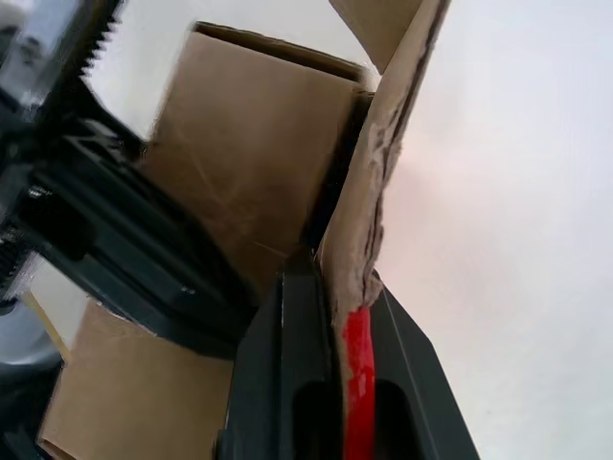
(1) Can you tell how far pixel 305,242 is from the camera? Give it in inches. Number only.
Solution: 4.1
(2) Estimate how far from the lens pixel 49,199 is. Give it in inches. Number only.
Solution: 3.9
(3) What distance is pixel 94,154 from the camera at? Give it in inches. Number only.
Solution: 3.9
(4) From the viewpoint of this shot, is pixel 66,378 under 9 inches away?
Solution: yes
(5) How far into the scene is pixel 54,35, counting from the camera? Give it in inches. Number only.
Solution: 3.6
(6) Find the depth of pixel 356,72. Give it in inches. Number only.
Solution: 4.0
